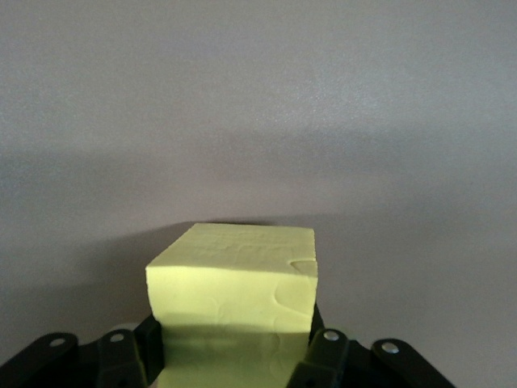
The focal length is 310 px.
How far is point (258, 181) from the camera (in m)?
0.187
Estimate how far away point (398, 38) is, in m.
0.193
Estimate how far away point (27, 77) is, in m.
0.150
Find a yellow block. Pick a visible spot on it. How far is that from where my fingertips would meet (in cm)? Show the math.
Where the fingertips would meet: at (241, 315), depth ≈ 16.4 cm
Yellow block: at (232, 287), depth ≈ 11.1 cm
Ahead = object depth - fingertip depth = 11.1 - 16.4 = -5.3 cm
Right of the fingertips ≈ 0.0 cm
Down from the fingertips ≈ -3.0 cm
Distance = sqrt(ahead^2 + right^2 + down^2) = sqrt((-5.3)^2 + 0.0^2 + (-3.0)^2) = 6.1 cm
